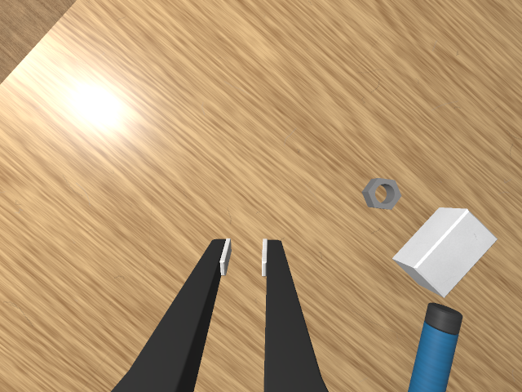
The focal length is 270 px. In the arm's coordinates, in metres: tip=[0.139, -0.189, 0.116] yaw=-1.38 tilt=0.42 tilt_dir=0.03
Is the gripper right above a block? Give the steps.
Block: at (444, 249)
Where the gripper would land: (248, 229)
Error right in the image: about 0.116 m
Error up in the image: about -0.008 m
Image right, in the arm's axes = (cos(yaw), sin(yaw)) = (cos(-1.38), sin(-1.38)) = (0.190, -0.982)
Image up, in the arm's axes = (-sin(yaw), cos(yaw)) = (0.982, 0.190)
Move = error right * image right + error up * image up = 0.116 * (0.190, -0.982) + (-0.008) * (0.982, 0.190) = (0.014, -0.115) m
Goal = tip + move = (0.139, -0.189) + (0.014, -0.115) = (0.153, -0.304) m
Length of the move = sqrt(0.014^2 + (-0.115)^2) = 0.116 m
Lined up (within 0.02 m)? 0.116 >= 0.02, so no
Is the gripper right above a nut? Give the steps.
Nut: at (390, 194)
Where the gripper would land: (248, 229)
Error right in the image: about 0.093 m
Error up in the image: about 0.025 m
Image right, in the arm's axes = (cos(yaw), sin(yaw)) = (cos(-1.38), sin(-1.38)) = (0.190, -0.982)
Image up, in the arm's axes = (-sin(yaw), cos(yaw)) = (0.982, 0.190)
Move = error right * image right + error up * image up = 0.093 * (0.190, -0.982) + 0.025 * (0.982, 0.190) = (0.042, -0.087) m
Goal = tip + move = (0.139, -0.189) + (0.042, -0.087) = (0.181, -0.276) m
Length of the move = sqrt(0.042^2 + (-0.087)^2) = 0.097 m
Lined up (within 0.02 m)? 0.097 >= 0.02, so no
